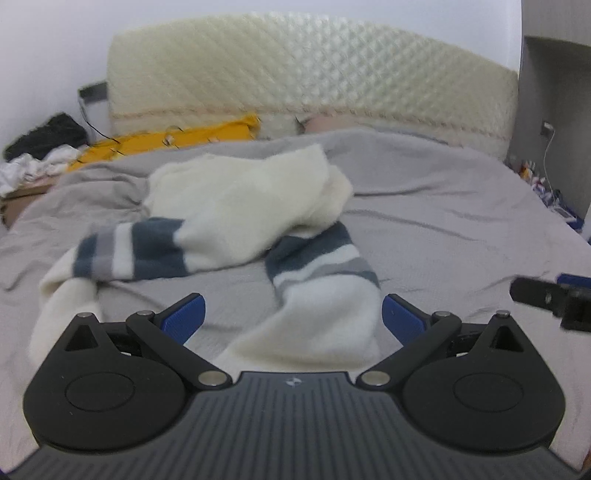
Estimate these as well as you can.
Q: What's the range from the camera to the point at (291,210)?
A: Close to 0.403 meters.
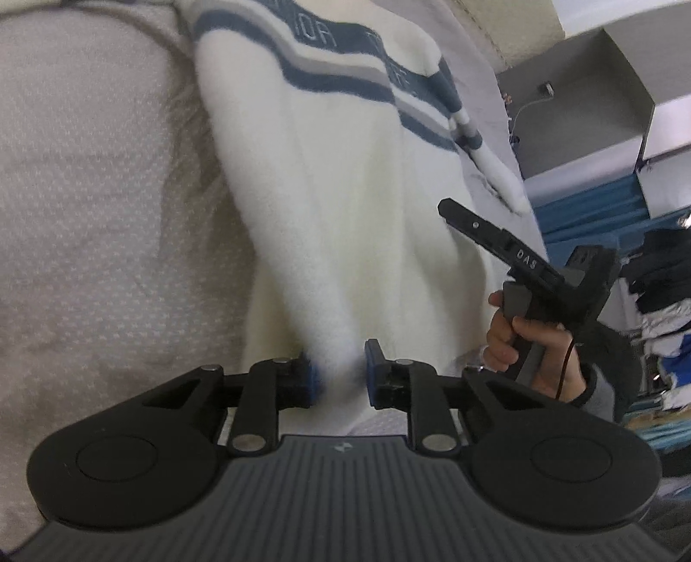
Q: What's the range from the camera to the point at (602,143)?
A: Close to 1.150 meters.
